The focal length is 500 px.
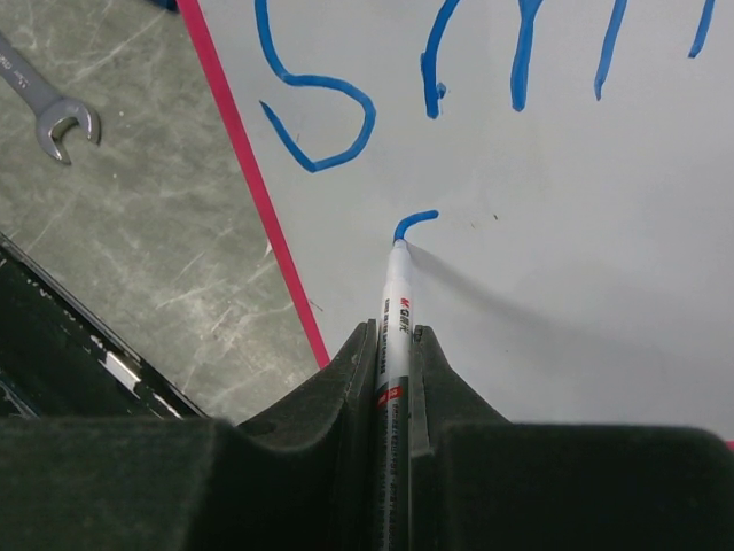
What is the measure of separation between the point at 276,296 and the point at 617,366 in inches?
7.95

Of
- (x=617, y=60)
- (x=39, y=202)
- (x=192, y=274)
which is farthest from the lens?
(x=39, y=202)

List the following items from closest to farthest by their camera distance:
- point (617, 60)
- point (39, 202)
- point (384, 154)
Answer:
point (617, 60) → point (384, 154) → point (39, 202)

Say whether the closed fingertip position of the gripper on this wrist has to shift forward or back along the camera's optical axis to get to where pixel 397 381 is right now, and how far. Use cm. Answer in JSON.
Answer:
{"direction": "back", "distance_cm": 5.2}

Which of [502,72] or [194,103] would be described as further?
[194,103]

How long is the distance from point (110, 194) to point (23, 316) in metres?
0.102

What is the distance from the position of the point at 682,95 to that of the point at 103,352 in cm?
35.3

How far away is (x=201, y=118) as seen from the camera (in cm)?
34.8

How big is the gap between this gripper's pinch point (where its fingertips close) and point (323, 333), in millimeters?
73

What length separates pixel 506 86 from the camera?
0.492ft

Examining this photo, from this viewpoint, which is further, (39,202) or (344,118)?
(39,202)

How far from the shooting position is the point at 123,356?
0.341 metres

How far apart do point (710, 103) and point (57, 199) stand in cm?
39.1

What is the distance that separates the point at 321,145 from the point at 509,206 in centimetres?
6.8

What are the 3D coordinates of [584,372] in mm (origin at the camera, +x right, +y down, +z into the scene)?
(100, 44, 219)

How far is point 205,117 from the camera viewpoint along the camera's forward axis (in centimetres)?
34.7

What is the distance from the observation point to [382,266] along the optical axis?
7.68 inches

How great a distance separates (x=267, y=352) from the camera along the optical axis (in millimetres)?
318

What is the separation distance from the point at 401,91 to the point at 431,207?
0.042 meters

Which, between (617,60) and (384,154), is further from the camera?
(384,154)

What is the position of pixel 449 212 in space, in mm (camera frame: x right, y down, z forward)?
(30, -23, 178)

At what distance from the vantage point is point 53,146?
36.4 cm

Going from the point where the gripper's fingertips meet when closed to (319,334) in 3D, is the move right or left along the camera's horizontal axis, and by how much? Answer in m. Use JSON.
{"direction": "left", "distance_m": 0.029}

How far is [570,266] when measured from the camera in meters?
0.186

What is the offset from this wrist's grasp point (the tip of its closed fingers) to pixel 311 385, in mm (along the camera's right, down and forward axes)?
(-20, 3, -53)

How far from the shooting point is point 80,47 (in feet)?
1.238

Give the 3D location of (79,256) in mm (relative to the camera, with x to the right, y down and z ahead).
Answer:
(-194, -13, 358)
